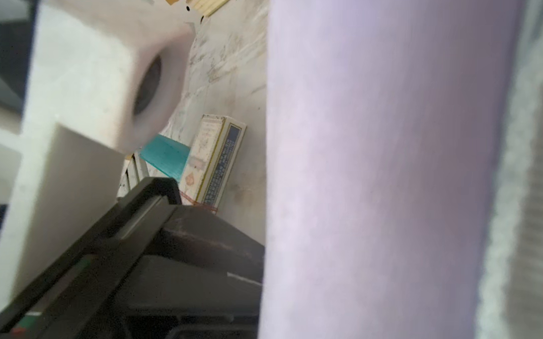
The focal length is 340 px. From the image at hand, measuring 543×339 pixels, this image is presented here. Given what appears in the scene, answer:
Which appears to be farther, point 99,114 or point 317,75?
point 99,114

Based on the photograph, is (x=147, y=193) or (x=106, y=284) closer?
(x=106, y=284)

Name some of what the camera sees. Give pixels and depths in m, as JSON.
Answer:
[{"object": "small card box", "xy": [216, 164], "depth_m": 0.285}]

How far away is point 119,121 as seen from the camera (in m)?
0.092

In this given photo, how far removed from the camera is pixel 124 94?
0.089 metres

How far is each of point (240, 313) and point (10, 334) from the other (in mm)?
56

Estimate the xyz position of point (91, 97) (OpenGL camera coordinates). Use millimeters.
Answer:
(-39, 15, -88)

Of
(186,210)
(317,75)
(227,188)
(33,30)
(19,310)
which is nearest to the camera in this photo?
(317,75)

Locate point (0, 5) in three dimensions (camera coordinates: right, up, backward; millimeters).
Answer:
(-52, 30, -82)

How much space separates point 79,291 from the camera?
10.6 cm

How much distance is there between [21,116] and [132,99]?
2.5 centimetres

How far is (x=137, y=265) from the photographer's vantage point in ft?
0.367

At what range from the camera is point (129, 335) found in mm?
103

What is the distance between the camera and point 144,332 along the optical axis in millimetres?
104

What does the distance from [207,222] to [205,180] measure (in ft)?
0.491

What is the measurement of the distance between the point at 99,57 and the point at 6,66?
19mm

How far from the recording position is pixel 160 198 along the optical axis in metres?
0.152

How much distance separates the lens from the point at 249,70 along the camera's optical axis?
327mm
